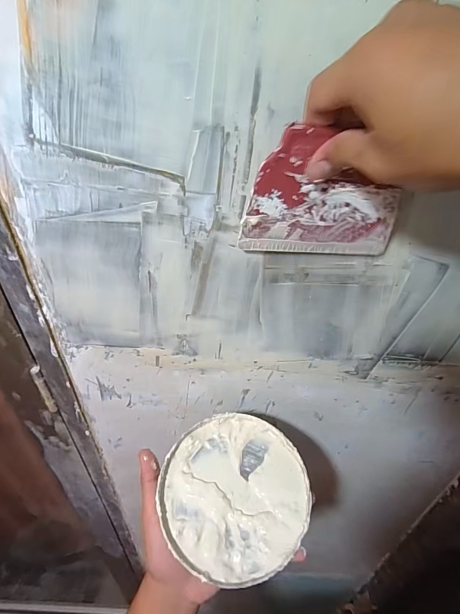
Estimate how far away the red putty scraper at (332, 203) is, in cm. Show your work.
Endpoints: (251, 192), (400, 191)
True size ≈ 11.7 cm
Apparent size = √((400 - 251)² + (192 - 191)²) = 149 px
Focal length ≈ 320 px
Depth = focal length · true size / apparent size = 320 · 11.7 / 149 = 25.1 cm
